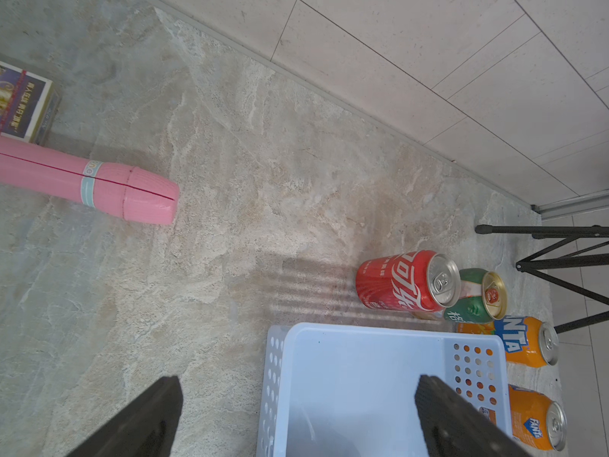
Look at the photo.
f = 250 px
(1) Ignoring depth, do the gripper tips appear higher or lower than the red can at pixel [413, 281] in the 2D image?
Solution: The gripper tips are lower in the 2D image.
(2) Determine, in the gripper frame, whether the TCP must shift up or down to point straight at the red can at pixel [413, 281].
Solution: Move the gripper down.
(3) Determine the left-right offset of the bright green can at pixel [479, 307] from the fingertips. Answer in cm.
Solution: It comes to 20.6 cm to the right.
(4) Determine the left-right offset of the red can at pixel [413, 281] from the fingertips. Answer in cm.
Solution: It comes to 11.7 cm to the right.
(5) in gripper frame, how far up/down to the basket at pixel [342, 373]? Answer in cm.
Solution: The gripper should go 19.2 cm down.
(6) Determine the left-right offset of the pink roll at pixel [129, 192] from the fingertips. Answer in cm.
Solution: It comes to 14.0 cm to the left.
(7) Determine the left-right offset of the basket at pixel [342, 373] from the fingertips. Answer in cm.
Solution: It comes to 5.2 cm to the right.
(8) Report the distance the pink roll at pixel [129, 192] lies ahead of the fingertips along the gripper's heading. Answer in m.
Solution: That'd be 0.140 m.
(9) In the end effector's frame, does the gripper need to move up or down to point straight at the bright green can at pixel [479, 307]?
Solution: It's down in the gripper's frame.
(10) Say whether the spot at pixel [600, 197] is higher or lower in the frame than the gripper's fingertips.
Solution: In the frame, the spot at pixel [600, 197] appears higher than the gripper's fingertips.
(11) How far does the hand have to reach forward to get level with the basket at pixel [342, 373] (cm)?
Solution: I'd say 14.9 cm.
